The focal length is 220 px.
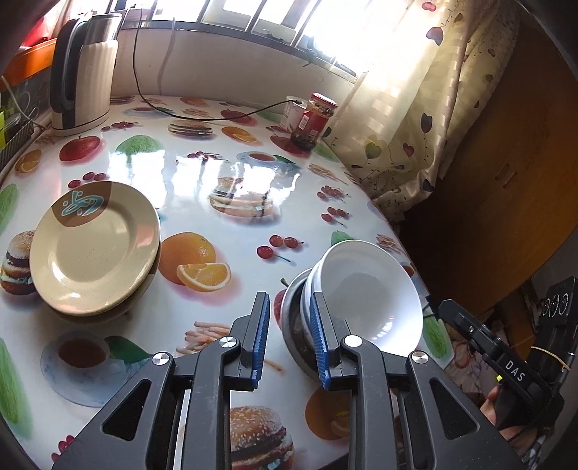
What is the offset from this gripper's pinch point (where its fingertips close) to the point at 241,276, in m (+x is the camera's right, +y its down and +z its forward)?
(-0.048, 0.001, 0.095)

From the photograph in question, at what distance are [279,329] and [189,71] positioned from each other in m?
0.635

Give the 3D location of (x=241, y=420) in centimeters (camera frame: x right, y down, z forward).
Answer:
(-3.8, 14.6, 13.6)

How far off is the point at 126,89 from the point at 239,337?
66.8 cm

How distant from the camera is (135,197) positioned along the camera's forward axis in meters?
0.186

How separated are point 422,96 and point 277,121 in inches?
18.46

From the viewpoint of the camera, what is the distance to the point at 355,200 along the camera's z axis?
16.94 inches

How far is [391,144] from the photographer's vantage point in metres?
0.607

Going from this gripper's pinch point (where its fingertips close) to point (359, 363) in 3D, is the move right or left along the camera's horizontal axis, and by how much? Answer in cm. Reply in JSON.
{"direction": "right", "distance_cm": 2.5}

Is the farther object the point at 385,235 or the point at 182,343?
the point at 385,235

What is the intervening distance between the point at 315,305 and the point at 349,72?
0.788m

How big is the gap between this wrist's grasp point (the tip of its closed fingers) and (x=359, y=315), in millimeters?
67

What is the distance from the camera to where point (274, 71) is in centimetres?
50.0

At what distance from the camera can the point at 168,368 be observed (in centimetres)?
6.1

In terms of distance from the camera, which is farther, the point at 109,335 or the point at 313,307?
the point at 109,335

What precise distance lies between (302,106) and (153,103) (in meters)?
0.375

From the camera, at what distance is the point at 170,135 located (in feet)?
1.078

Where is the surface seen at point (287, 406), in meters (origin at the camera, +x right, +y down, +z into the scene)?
(0.000, 0.145, 0.158)

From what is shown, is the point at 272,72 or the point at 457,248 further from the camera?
the point at 457,248

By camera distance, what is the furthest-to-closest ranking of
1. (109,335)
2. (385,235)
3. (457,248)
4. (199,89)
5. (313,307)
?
(457,248) → (199,89) → (385,235) → (109,335) → (313,307)

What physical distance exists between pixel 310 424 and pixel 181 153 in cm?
39.6

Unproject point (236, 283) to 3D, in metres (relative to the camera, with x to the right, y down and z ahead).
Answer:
(-0.052, 0.041, 0.219)

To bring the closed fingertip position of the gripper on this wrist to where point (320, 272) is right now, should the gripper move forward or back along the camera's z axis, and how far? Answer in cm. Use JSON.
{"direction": "forward", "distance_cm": 2.1}

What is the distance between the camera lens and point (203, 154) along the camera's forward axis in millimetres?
328

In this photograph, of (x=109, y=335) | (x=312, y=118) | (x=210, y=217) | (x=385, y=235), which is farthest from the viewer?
(x=312, y=118)

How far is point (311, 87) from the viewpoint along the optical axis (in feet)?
1.872

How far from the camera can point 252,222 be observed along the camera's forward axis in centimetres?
28.0
